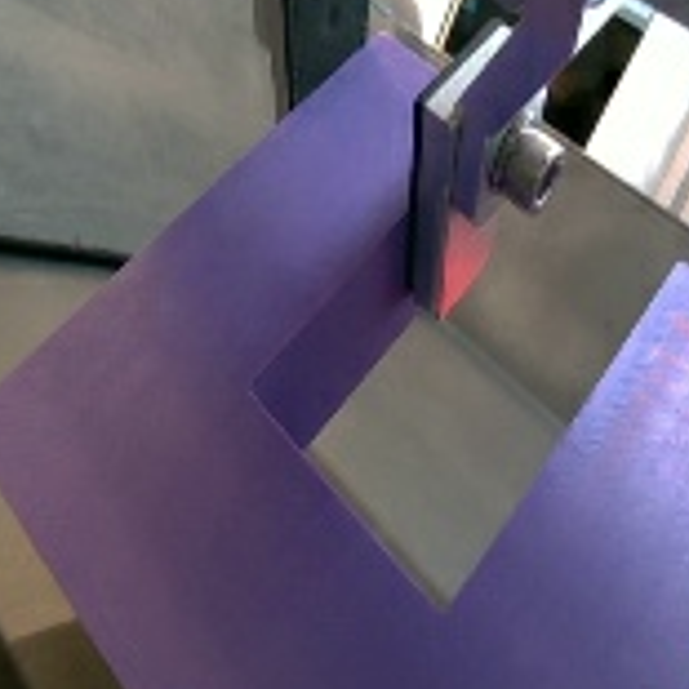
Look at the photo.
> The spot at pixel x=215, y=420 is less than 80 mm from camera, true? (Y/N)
N
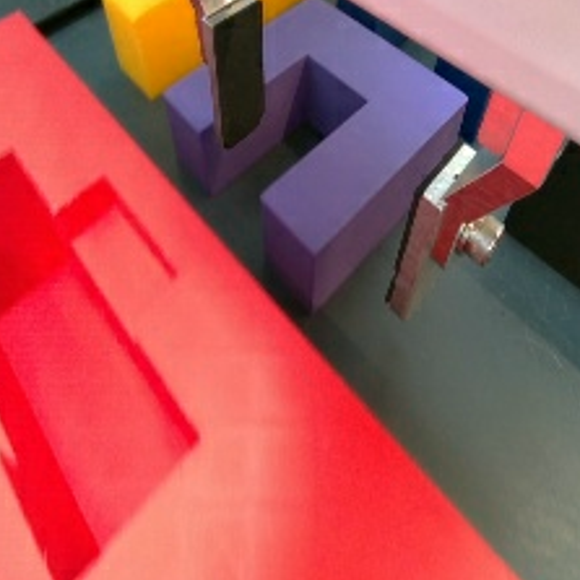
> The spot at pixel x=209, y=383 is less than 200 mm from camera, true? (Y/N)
Y
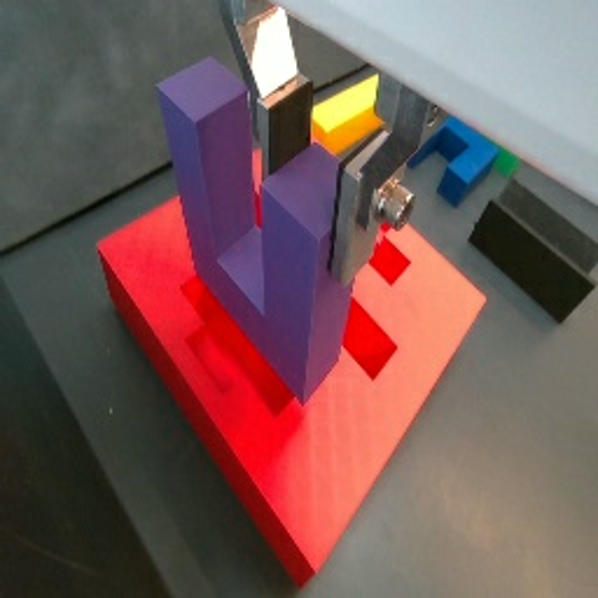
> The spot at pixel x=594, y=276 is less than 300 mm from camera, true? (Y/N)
N
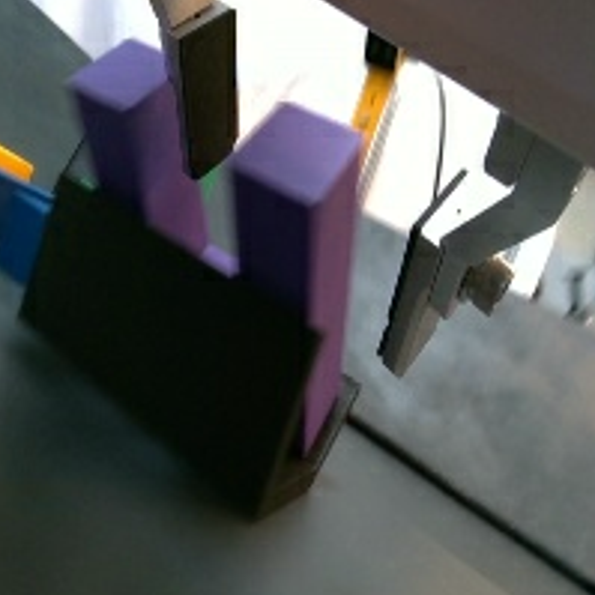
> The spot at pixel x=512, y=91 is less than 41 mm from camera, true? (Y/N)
N
